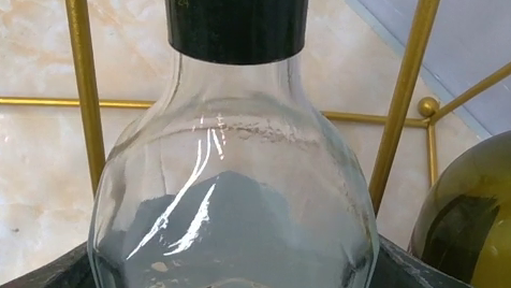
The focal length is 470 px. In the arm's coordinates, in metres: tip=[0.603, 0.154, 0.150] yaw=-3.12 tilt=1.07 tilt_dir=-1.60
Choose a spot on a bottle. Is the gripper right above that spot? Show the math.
Bottle: pixel (233, 242)
Spot straight below the gripper: (239, 237)
Gap right in the picture: about -0.005 m
Gap up in the picture: about -0.004 m
Picture right, in the arm's axes = (cos(yaw), sin(yaw)) = (cos(-3.12), sin(-3.12)) = (-1.000, -0.022)
Picture up, in the arm's axes = (-sin(yaw), cos(yaw)) = (0.022, -1.000)
Move = gap right * picture right + gap up * picture up = -0.005 * (-1.000, -0.022) + (-0.004) * (0.022, -1.000) = (0.005, 0.004) m
Target = tip + move = (0.603, 0.154) + (0.005, 0.004) = (0.608, 0.158) m
Length of the move = sqrt(0.005^2 + 0.004^2) = 0.006 m
Lined up (within 0.02 m)? 0.006 < 0.02, so yes
